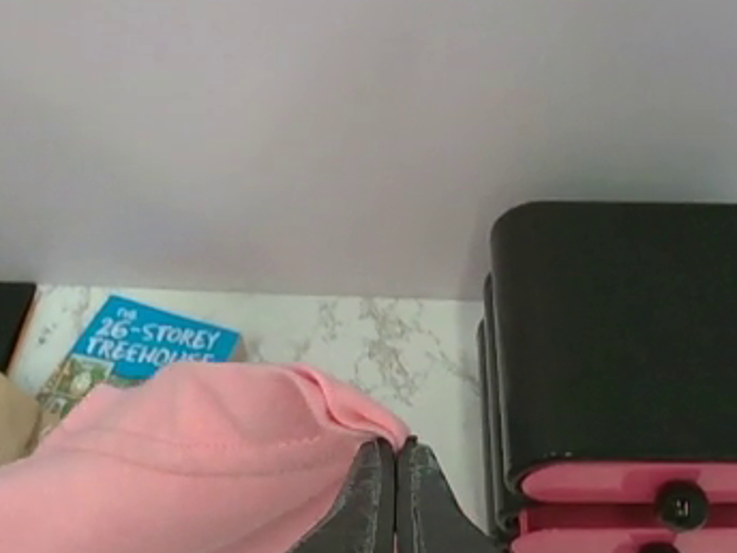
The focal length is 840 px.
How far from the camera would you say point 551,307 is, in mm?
Somewhere near 510 mm.
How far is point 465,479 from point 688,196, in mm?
It's about 271 mm.
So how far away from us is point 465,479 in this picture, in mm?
636 mm, roughly.
